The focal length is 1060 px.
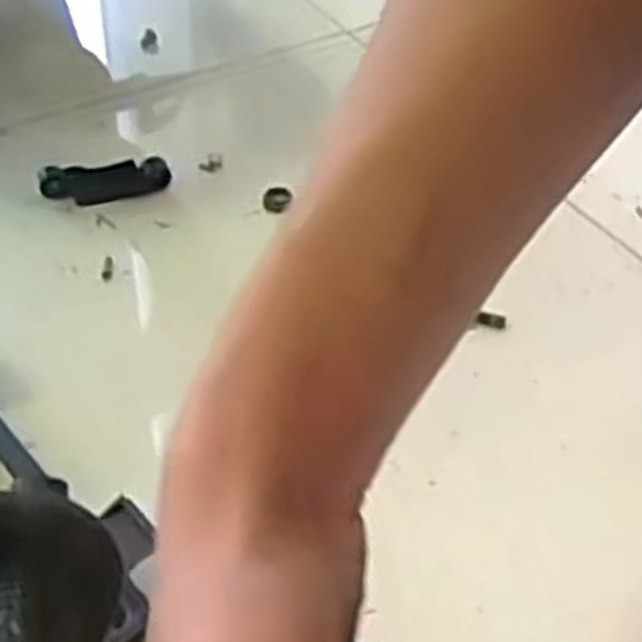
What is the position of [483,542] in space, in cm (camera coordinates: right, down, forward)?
(8.0, 11.0, 51.8)

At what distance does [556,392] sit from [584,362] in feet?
0.094

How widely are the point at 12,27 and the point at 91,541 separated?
0.588 meters

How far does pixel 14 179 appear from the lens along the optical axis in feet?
2.319

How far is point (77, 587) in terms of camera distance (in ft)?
1.234

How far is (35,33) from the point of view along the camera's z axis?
87.0cm

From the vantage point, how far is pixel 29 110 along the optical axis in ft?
2.533

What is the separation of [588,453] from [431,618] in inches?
5.61

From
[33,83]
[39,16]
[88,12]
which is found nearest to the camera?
[33,83]

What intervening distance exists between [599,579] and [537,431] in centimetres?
9.2

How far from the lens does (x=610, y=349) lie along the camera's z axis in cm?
61.4

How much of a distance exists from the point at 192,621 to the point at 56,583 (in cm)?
17.8

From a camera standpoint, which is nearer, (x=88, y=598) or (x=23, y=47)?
(x=88, y=598)

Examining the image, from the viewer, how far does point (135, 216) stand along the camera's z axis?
0.681m

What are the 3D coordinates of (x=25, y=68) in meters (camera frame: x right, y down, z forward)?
(-0.225, -0.192, 0.816)

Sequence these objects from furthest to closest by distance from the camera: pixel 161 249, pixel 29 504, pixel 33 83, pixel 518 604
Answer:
pixel 33 83 > pixel 161 249 > pixel 518 604 > pixel 29 504

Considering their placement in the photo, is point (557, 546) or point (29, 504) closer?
point (29, 504)

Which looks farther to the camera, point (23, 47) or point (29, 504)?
point (23, 47)

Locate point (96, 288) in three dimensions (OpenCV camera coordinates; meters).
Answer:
(-0.135, -0.019, 0.643)

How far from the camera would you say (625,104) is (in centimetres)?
27.9

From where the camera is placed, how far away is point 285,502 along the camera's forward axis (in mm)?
231

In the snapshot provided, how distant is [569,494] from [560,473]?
0.013 meters

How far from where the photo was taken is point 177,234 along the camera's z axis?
67.1 centimetres
